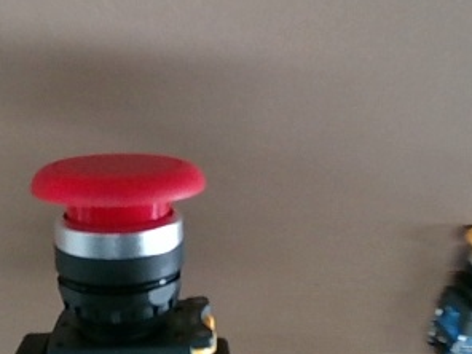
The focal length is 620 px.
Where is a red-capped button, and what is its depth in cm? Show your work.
Pixel: (110, 193)
Edges: (32, 192), (198, 192)
Size in pixels = 198 - 32 = 166 px
Actual size ≈ 3.9 cm
Distance from the camera = focal length · actual size / size in pixels = 620 · 3.9 / 166 = 14.6 cm
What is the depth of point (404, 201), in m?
0.345
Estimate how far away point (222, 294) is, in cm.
34.9
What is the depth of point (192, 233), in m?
0.338
